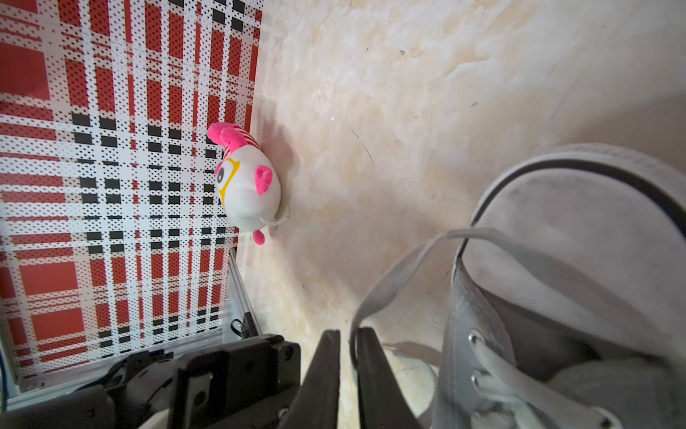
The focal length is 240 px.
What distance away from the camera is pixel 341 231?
0.253 m

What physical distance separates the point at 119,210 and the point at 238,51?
40.8cm

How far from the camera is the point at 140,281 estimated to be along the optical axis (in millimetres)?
591

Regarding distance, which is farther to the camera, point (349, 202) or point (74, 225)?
point (74, 225)

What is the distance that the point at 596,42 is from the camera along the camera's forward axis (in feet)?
0.336

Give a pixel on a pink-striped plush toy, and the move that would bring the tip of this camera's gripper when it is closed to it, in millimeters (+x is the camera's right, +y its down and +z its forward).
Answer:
[247, 186], offset (-135, -82, 234)

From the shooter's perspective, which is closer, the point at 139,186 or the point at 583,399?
the point at 583,399

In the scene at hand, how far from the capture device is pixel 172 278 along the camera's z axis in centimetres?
63.4

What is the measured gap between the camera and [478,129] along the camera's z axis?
0.142 m

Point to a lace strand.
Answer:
(389,282)

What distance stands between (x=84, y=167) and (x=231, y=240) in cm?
32.5

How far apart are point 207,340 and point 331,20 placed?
2.917 ft

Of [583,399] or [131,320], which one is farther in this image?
[131,320]

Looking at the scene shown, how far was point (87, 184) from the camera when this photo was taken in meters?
0.468

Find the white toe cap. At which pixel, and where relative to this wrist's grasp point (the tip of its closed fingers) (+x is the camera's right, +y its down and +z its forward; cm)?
(575, 222), offset (7.6, -4.7, -1.6)

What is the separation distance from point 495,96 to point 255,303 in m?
0.500

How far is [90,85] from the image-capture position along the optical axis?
419 millimetres

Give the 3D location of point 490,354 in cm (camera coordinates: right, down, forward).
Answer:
(5.7, 5.3, 9.4)

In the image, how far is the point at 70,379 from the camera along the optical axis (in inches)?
22.99

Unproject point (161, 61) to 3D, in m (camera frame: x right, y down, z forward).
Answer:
(-0.353, -0.267, 0.459)
